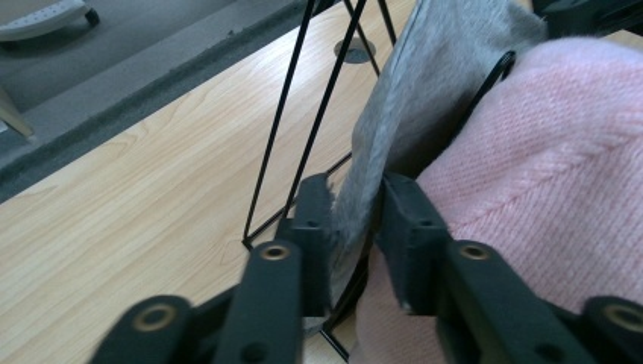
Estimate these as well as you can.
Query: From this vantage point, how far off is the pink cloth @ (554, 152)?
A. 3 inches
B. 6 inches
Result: A
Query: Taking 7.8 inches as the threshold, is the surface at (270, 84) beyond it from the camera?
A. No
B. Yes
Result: B
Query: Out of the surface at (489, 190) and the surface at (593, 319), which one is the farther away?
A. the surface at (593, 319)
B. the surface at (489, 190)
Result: B
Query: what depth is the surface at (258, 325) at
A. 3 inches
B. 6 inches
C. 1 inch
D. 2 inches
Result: D
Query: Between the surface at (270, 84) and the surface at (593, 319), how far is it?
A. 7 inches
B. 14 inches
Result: B
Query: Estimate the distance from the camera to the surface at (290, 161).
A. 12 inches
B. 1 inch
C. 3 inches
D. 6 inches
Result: A
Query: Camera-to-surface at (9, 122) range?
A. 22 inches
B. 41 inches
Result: B
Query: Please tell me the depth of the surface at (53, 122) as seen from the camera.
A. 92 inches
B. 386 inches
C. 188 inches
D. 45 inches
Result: D
